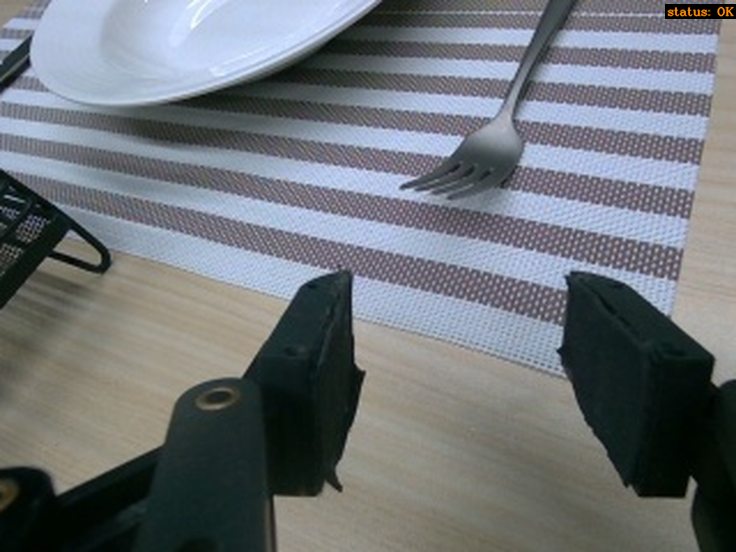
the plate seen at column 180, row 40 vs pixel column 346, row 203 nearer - Pixel column 346, row 203.
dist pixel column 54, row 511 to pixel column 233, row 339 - 11.3 centimetres.
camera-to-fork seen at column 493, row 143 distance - 17.9 centimetres.
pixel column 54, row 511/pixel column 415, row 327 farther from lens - Pixel column 415, row 327.
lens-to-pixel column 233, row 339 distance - 17.2 centimetres.
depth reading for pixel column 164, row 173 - 23.1 centimetres.
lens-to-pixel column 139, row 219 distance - 21.9 centimetres.
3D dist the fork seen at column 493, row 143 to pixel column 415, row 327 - 7.6 centimetres.
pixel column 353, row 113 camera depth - 21.5 centimetres.
